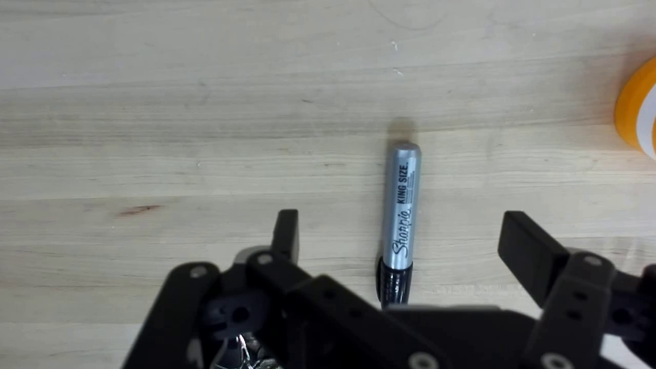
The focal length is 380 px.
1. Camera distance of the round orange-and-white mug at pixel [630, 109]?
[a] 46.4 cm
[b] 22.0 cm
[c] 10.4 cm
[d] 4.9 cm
b
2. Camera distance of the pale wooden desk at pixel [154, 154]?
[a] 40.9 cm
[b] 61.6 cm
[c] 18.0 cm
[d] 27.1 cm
d
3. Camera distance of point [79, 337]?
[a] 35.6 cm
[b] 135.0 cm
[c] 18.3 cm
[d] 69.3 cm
a
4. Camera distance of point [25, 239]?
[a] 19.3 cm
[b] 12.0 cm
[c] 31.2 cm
c
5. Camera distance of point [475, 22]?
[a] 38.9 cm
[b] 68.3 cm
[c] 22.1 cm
c
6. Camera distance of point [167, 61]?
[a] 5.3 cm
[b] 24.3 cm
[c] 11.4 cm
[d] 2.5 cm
b
